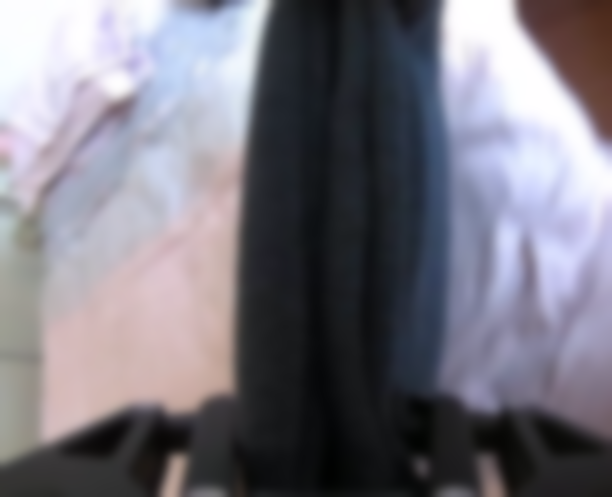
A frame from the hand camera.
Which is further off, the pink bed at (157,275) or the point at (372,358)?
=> pink bed at (157,275)
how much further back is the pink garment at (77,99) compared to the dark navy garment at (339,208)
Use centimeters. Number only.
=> 77.5
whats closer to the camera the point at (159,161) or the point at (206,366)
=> point at (206,366)
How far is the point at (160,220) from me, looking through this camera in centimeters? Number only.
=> 70.7
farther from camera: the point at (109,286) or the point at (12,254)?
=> point at (12,254)
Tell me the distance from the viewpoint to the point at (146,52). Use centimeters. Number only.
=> 87.4
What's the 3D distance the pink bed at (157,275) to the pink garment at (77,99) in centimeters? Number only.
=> 55.3
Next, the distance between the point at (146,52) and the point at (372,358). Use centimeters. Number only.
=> 99.8
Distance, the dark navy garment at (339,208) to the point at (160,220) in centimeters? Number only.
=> 66.0
